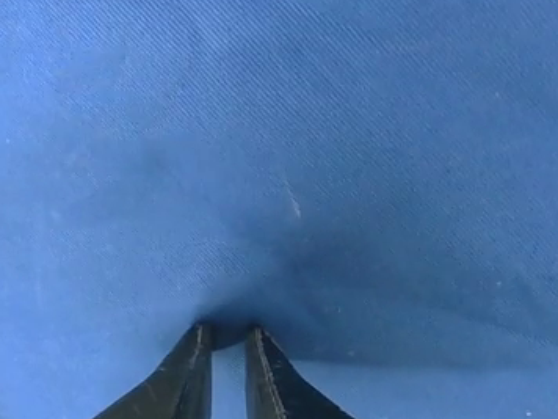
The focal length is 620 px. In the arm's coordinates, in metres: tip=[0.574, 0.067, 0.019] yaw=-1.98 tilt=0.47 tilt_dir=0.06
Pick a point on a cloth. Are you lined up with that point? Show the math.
Cloth: at (314, 113)
Spot straight below the gripper: (226, 337)
Offset right in the image ~ 0.019 m
Offset up in the image ~ 0.055 m
Image right, in the arm's axes = (cos(yaw), sin(yaw)) = (cos(-1.98), sin(-1.98)) = (-0.398, -0.917)
Image up, in the arm's axes = (-sin(yaw), cos(yaw)) = (0.917, -0.398)
Move = offset right * image right + offset up * image up = 0.019 * (-0.398, -0.917) + 0.055 * (0.917, -0.398) = (0.043, -0.039) m
Goal = tip + move = (0.574, 0.067) + (0.043, -0.039) = (0.617, 0.028) m
Length of the move = sqrt(0.043**2 + (-0.039)**2) = 0.058 m
Lined up (within 0.02 m)? 0.058 >= 0.02, so no
